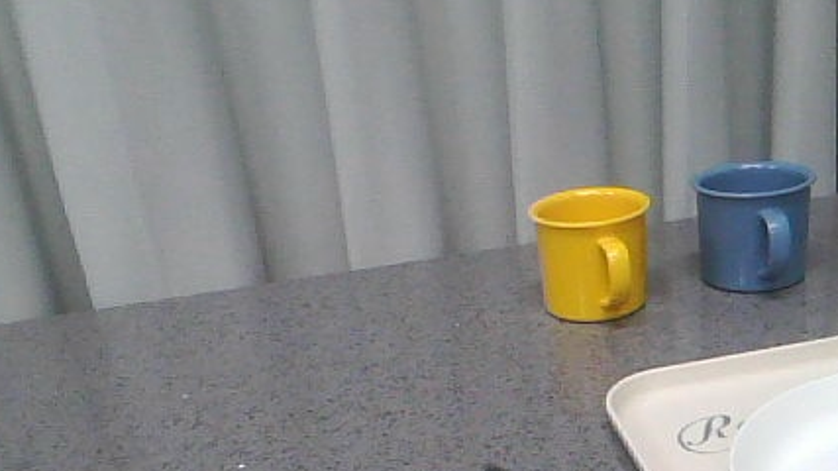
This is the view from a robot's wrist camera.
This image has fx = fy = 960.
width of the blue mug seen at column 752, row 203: 6.7 centimetres
